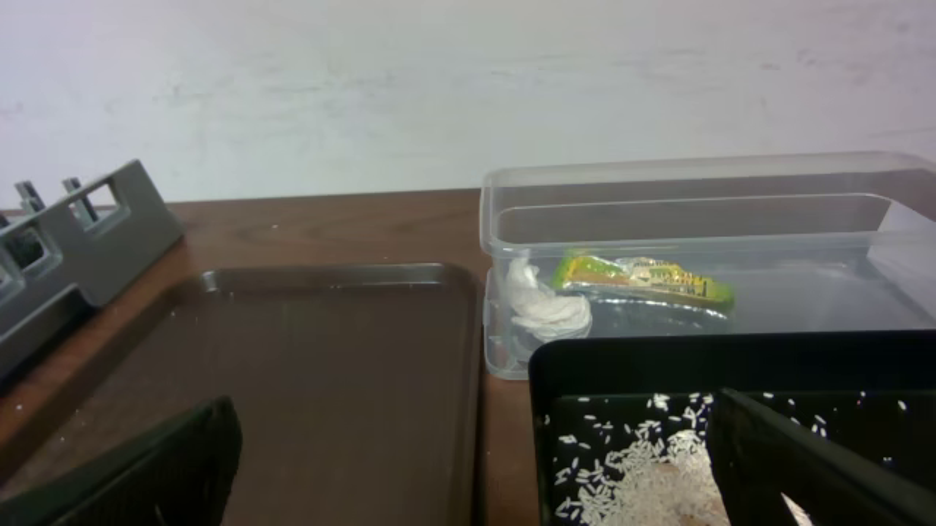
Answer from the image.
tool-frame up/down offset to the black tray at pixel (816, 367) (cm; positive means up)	-10.7
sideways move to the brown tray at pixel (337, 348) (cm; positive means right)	-9.9
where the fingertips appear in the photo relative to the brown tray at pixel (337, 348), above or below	below
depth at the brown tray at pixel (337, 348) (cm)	36.7
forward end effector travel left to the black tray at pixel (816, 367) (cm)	16.4
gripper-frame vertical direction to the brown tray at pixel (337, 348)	down
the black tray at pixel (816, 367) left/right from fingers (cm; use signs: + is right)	21.5
